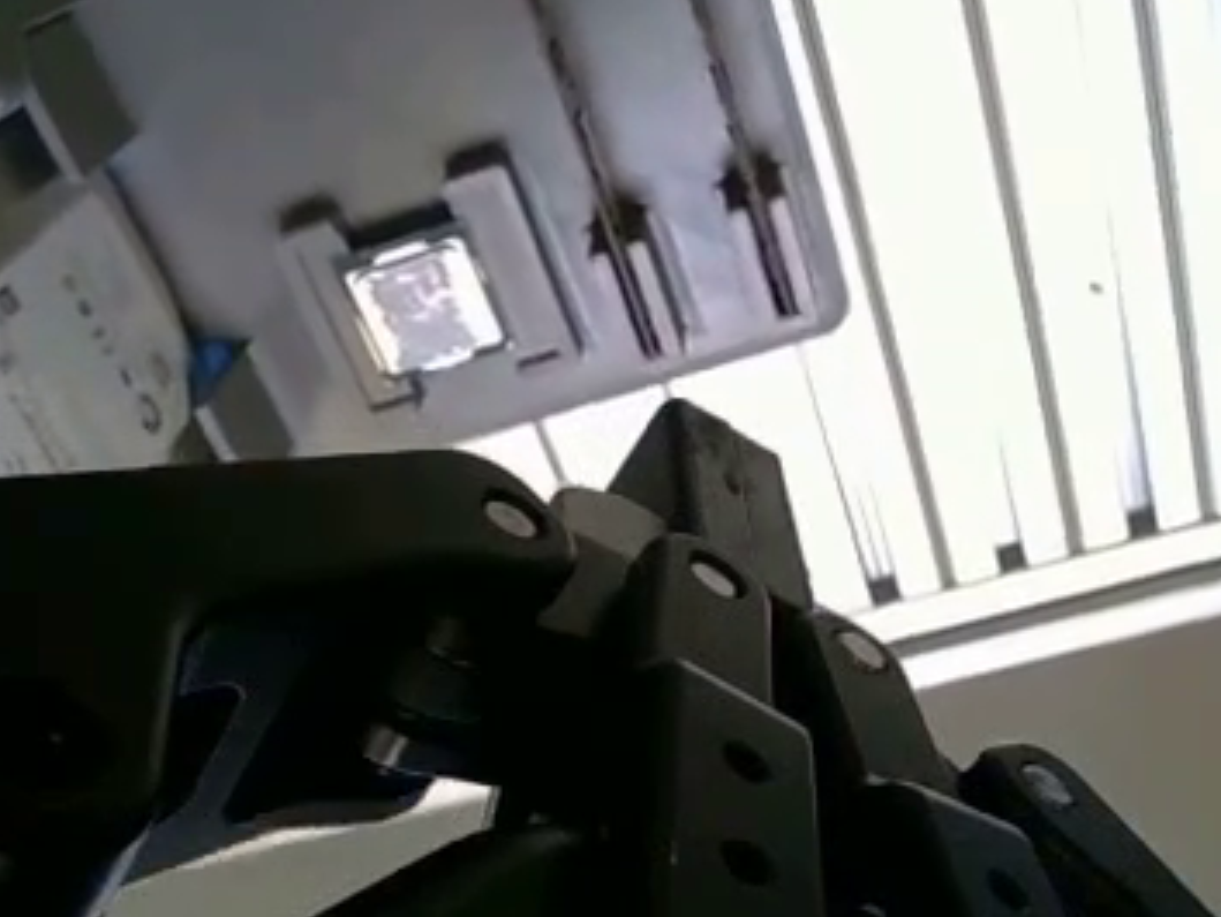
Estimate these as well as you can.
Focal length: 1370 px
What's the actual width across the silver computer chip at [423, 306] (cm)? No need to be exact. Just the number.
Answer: 3
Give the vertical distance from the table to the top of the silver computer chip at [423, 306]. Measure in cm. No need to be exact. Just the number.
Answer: 2
